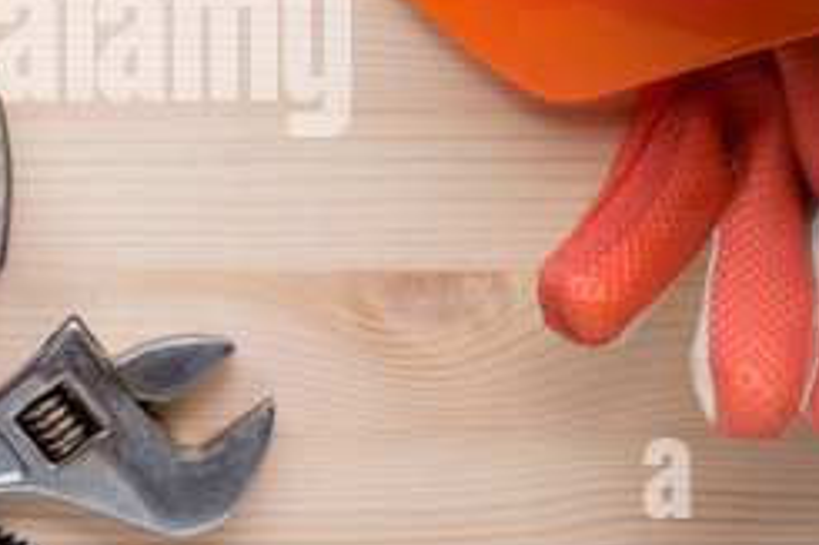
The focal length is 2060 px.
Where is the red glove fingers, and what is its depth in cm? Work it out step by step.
Pixel: (757, 272)
Endpoints: (753, 436), (763, 61)
Size in pixels = √((763 - 753)² + (436 - 61)²) = 375 px
Physical size ≈ 10.7 cm
Depth = focal length × physical size / size in pixels = 2060 × 10.7 / 375 = 58.8 cm
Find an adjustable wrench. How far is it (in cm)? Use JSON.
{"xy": [55, 453], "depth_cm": 62.2}
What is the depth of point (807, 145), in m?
0.593
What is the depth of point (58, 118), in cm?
63.6
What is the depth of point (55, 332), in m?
0.627
